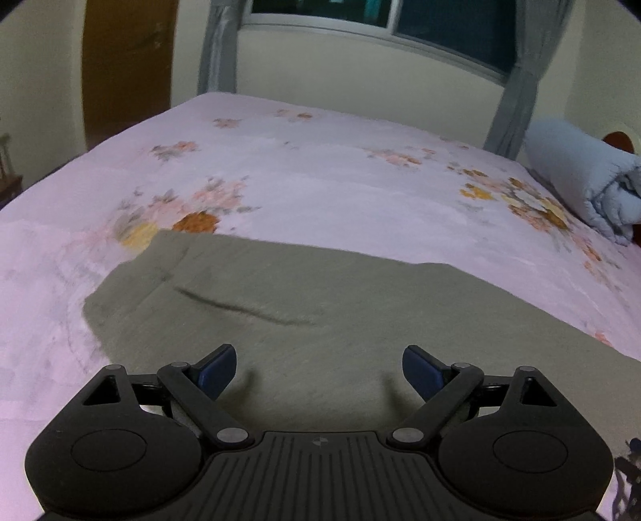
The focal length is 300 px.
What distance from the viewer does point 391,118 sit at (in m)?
1.454

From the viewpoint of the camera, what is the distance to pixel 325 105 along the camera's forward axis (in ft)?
4.711

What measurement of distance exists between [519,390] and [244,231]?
0.336m

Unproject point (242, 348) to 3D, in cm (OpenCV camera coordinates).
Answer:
(-5.8, 5.3, 21.7)

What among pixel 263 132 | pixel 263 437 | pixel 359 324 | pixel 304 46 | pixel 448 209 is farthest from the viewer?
pixel 304 46

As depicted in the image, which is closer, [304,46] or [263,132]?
[263,132]

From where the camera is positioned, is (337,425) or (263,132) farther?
(263,132)

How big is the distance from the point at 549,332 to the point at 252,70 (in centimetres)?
172.1

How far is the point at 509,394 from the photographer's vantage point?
2.85 inches

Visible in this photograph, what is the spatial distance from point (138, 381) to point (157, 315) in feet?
0.505

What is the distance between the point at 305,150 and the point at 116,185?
15.40 inches

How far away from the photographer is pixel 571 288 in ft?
1.230

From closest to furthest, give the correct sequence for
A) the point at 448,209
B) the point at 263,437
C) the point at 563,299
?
the point at 263,437 < the point at 563,299 < the point at 448,209

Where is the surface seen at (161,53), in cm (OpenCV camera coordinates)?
(-92.1, -130.8, 119.8)

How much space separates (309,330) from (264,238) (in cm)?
15.1

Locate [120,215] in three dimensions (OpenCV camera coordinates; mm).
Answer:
(-278, -87, 347)

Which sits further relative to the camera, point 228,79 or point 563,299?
point 228,79

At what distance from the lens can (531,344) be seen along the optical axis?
25.9cm

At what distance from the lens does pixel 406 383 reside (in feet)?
0.696

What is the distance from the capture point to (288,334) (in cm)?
23.3

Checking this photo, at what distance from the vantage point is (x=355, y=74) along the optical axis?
1.322 meters

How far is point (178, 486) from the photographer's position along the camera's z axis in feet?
0.136

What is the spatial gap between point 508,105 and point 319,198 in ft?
5.312
